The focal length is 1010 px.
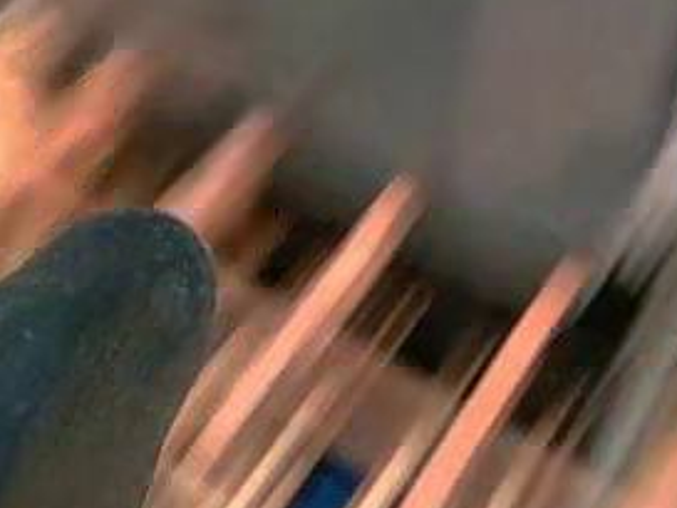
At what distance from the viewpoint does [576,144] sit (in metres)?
0.20

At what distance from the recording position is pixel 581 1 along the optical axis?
17.2cm

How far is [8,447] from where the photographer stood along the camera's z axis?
6.5 centimetres

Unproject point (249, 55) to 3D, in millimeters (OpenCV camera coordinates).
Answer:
(-21, -47, 243)

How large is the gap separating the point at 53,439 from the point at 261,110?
0.19 metres

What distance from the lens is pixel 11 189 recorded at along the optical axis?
0.926ft

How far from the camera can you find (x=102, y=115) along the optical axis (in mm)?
296

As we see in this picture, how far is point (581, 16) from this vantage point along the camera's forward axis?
0.571 feet

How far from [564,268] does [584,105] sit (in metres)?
0.05

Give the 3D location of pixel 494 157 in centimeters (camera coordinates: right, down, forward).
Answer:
(3.4, -2.1, 21.6)

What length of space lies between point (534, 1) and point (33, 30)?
173mm

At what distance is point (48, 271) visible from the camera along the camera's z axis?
0.08 meters

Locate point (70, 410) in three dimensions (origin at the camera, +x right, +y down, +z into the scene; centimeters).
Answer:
(-1.8, 1.1, 7.1)

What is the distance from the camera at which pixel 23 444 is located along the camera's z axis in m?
0.07

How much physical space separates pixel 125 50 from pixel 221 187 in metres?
0.04

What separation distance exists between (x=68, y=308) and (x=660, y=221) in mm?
151

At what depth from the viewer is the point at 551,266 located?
0.762 feet
